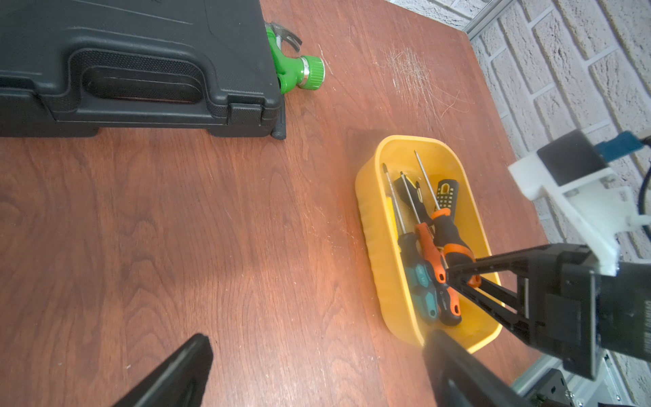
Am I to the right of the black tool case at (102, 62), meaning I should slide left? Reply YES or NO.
YES
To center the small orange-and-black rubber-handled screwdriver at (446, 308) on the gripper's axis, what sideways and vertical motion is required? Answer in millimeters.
It's 165 mm right and 155 mm down.
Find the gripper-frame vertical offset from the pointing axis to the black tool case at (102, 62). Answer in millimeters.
It's 105 mm up.
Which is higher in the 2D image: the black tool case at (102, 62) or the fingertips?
The black tool case at (102, 62) is higher in the 2D image.
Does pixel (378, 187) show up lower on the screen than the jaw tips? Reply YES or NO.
NO.
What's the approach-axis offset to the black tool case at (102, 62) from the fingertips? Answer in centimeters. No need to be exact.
15 cm more.
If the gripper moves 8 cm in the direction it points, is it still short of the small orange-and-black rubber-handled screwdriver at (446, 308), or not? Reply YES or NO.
YES
